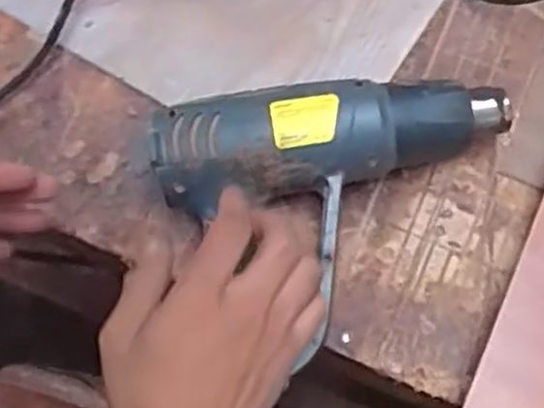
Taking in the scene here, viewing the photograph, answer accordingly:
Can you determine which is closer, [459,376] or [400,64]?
[459,376]

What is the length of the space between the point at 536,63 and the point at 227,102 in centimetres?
25.6

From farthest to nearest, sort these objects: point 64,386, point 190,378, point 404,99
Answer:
point 64,386 > point 404,99 > point 190,378

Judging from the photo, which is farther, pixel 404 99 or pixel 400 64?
pixel 400 64

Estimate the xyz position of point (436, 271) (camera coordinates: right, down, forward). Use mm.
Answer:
(120, 49, 556)

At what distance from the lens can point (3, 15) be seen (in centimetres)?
67.5

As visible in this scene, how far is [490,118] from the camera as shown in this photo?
0.540m

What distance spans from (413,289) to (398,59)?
0.188 meters

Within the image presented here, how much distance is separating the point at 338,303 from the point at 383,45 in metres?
0.214

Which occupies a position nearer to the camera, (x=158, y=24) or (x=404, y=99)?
(x=404, y=99)

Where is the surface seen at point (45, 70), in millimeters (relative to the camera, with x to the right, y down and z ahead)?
(-180, -109, 640)

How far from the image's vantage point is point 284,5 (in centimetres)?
64.6

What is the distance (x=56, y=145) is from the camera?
0.619 metres

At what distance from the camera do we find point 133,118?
621 millimetres

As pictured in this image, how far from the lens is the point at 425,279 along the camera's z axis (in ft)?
1.819

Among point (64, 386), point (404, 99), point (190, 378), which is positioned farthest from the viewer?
point (64, 386)

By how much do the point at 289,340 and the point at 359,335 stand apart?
11.9 centimetres

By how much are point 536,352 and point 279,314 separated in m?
0.171

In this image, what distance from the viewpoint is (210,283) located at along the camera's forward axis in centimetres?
41.5

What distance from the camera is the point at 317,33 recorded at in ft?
2.080

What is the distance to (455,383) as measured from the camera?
0.530 metres

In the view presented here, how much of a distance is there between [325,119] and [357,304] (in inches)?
5.32

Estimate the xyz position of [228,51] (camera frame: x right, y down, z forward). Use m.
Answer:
(-0.036, -0.127, 0.641)
